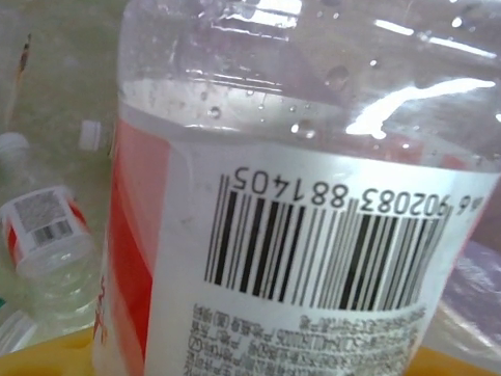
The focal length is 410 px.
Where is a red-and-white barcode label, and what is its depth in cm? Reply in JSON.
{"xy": [275, 276], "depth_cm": 5.0}
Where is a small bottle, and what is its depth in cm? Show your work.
Pixel: (47, 237)
Endpoints: (7, 245), (82, 215)
Span in pixels = sqrt((82 - 7)^2 + (245 - 215)^2) = 81 px
Actual span: about 6.0 cm
Depth = focal length * actual span / span in pixels = 410 * 6.0 / 81 = 30.4 cm
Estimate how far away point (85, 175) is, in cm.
42.1
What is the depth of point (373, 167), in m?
0.05
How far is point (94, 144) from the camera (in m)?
0.43
